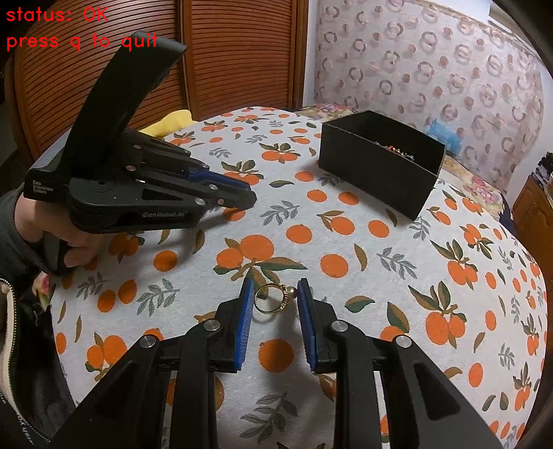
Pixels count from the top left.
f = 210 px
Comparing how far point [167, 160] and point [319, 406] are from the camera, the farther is point [167, 160].
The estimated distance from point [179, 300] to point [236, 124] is thirty-two centimetres.
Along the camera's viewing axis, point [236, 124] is thirty-four centimetres out.
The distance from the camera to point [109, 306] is twelve centimetres.
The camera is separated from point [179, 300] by thirteen centimetres.
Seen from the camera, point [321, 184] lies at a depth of twenty-two centimetres.
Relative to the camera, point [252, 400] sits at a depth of nine centimetres.
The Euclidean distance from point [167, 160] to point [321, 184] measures fifteen centimetres.
